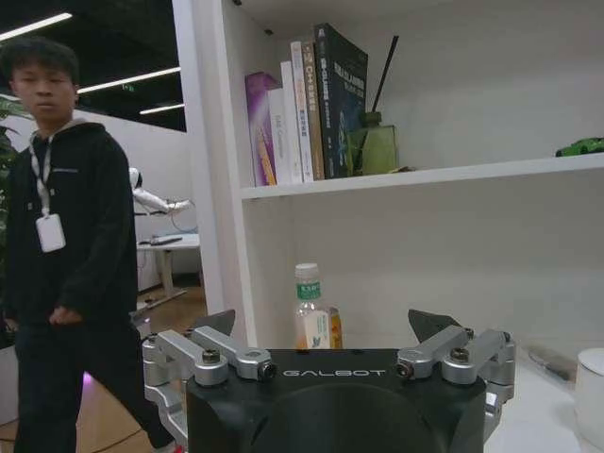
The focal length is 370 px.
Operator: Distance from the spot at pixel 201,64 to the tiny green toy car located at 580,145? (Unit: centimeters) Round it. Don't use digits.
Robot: Eighty centimetres.
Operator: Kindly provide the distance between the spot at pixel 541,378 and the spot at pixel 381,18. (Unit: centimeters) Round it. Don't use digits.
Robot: Seventy-two centimetres.
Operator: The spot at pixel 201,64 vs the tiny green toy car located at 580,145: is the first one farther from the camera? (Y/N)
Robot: Y.
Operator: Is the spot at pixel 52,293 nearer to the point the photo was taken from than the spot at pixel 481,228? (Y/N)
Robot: N.
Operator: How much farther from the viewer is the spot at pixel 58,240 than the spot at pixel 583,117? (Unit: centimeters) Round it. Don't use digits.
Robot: Forty-one centimetres.
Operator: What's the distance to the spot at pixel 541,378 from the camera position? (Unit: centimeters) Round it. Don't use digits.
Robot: Fifty-nine centimetres.
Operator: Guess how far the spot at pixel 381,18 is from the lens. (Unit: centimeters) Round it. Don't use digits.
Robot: Seventy-five centimetres.
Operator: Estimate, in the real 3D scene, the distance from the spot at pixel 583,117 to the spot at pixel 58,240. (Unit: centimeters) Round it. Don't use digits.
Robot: One hundred thirty-one centimetres.
